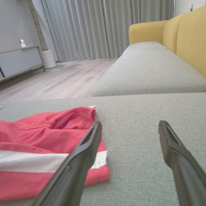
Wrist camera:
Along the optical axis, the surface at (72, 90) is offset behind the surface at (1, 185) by 1.617 m.
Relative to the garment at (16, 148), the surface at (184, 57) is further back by 0.850 m.
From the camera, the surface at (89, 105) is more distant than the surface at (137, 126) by 0.132 m.
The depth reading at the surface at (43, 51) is 3.262 m.
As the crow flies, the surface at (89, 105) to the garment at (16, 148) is 0.210 m.
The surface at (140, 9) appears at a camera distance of 3.183 m.
